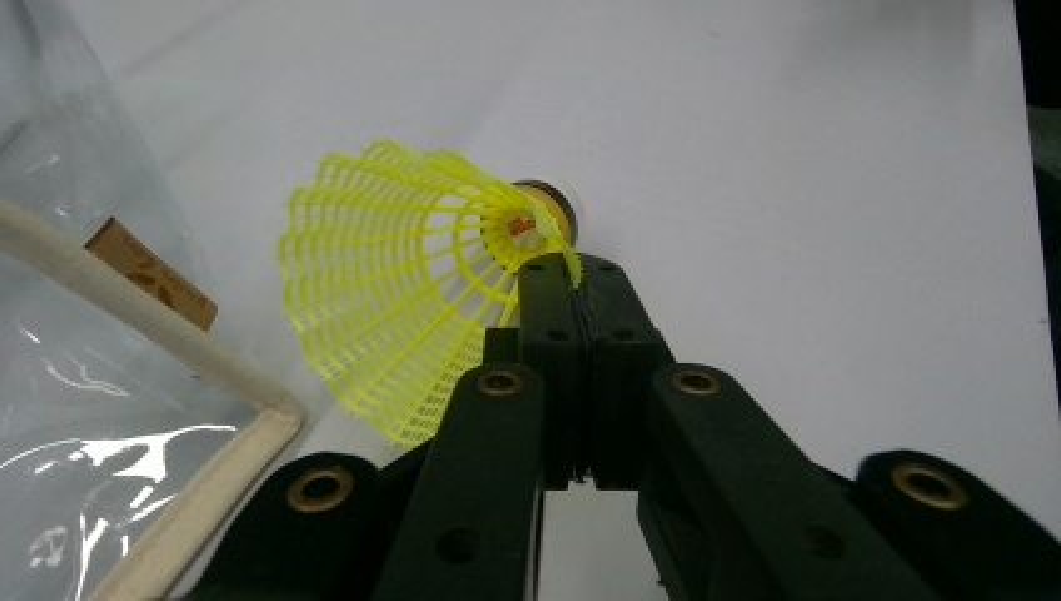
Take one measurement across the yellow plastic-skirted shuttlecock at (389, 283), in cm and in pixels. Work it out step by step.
Physical span ≈ 6.5 cm
Edge pixels: (312, 364), (493, 176)
Span in the image = √((493 - 312)² + (364 - 176)²) = 261 px
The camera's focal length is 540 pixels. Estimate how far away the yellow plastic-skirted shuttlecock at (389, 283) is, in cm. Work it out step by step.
Distance = focal length × physical span / span in the image = 540 × 6.5 / 261 = 13.4 cm
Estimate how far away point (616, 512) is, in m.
0.12
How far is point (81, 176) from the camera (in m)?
0.20
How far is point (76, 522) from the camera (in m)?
0.12
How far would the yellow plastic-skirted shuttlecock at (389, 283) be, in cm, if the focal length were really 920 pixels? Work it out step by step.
Distance = focal length × physical span / span in the image = 920 × 6.5 / 261 = 22.9 cm
